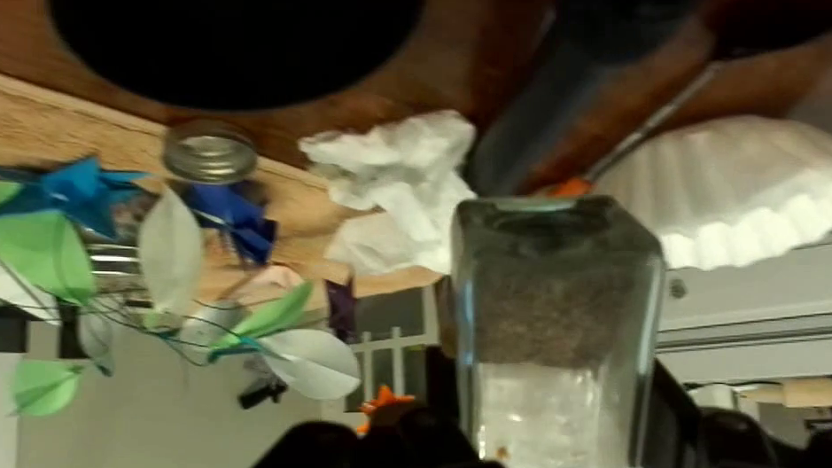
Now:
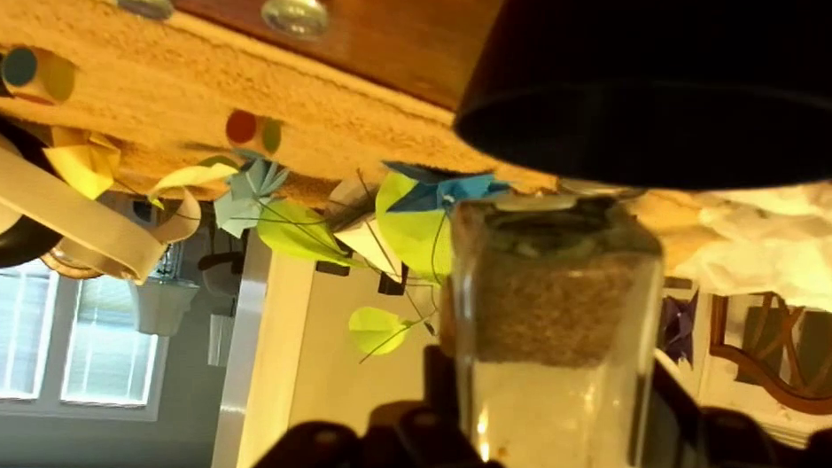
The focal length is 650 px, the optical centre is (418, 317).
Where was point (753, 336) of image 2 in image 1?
hidden
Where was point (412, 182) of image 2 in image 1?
[16, 186]
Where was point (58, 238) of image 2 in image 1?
out of view
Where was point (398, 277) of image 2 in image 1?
[52, 320]
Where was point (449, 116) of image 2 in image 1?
[9, 82]
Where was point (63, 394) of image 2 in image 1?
out of view
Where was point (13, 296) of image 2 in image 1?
out of view
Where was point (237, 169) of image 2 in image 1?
out of view
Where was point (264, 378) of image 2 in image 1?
out of view
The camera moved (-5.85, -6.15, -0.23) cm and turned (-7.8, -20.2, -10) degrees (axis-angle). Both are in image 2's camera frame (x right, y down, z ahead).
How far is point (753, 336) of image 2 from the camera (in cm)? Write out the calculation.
Match in image 1: hidden, so can't triangulate
Depth by eye ≈ 141.4 cm
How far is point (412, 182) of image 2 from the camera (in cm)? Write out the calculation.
Match in image 1: (16, 186)
Lens distortion: small
Without the rotation = (16, 186) rotated by (7.8, 20.2, 10) degrees = (307, 70)
Disparity in y = 70 - 182 = -112 px
Pixels from centre = 70 - 317 = -247 px
Depth = (focal length * move down - pixels from centre * move ahead) / disparity = (650 * (-6.15) - (-247) * (-0.23)) / (-112) = (-3997.5 - 56.81) / (-112) = -4054.31 / (-112) = 36.2 cm
